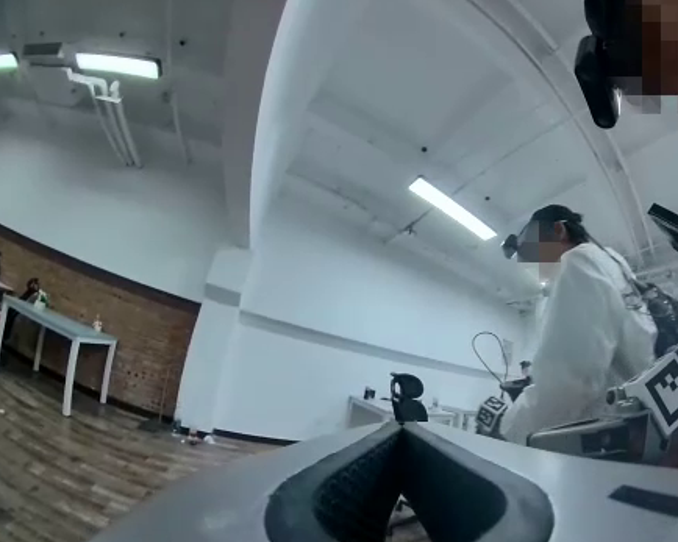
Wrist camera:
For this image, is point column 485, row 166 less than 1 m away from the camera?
No.

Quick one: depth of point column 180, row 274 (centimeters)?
264.2 cm.

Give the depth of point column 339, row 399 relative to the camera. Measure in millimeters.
2850 mm.

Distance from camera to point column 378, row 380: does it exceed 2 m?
Yes.

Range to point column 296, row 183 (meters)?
3.130 m.

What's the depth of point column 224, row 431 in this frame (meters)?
2.306 m.

